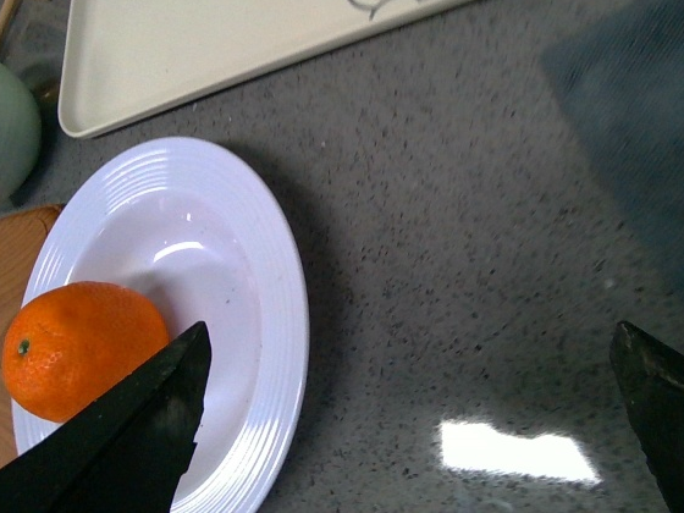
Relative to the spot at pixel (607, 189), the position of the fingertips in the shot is lower.
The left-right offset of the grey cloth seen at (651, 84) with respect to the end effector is 3.9 in to the right.
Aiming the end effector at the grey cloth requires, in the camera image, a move up.
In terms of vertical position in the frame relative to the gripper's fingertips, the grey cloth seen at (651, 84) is further up.
